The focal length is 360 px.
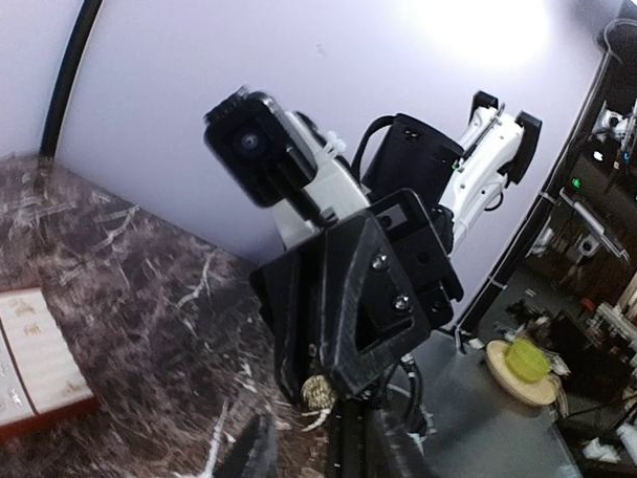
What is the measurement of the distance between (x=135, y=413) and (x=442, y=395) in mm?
447

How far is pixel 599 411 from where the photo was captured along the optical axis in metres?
2.35

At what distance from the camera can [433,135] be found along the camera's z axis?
0.725 feet

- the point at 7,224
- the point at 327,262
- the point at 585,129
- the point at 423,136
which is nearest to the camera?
the point at 327,262

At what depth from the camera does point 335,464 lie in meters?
0.32

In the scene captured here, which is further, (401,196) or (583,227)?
(583,227)

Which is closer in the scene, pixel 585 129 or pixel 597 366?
pixel 585 129

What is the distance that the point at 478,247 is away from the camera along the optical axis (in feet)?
2.20

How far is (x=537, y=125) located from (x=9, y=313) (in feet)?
2.01

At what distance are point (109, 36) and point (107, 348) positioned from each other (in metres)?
0.64

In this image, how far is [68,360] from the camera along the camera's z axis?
25.9 cm

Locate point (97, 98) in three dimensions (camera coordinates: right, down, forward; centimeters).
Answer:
(-47.1, -30.1, 62.9)

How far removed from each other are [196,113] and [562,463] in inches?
36.66

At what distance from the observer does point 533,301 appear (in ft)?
12.94

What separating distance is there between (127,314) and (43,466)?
21.6 cm

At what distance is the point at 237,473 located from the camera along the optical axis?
6.3cm

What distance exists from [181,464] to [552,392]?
2.462ft

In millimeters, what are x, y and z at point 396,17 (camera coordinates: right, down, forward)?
(139, -392, 544)

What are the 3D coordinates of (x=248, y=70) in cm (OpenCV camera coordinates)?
(-12.6, -30.5, 59.7)

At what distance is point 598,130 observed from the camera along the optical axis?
537 mm

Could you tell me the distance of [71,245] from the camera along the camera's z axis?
423mm

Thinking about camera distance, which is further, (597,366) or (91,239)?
(597,366)

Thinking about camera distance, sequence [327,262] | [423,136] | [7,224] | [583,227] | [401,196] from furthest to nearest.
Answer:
[583,227], [7,224], [423,136], [401,196], [327,262]
